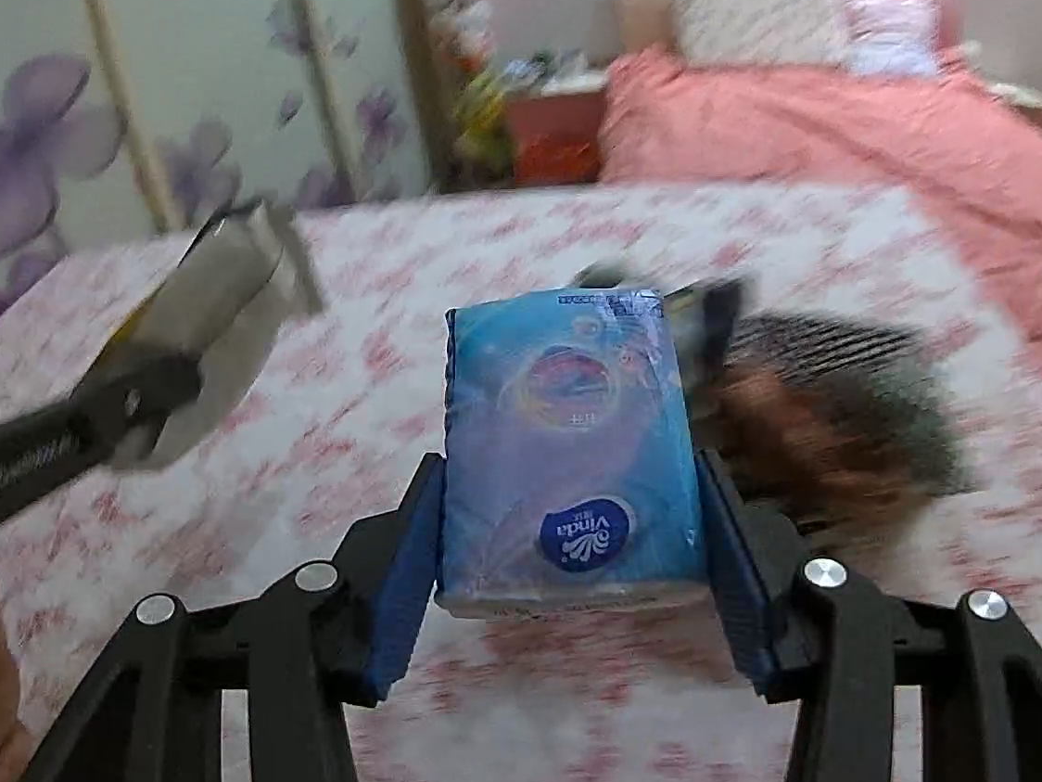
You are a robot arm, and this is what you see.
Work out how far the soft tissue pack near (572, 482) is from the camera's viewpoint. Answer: Around 106 mm.
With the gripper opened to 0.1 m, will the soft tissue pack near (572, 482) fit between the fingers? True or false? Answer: True.
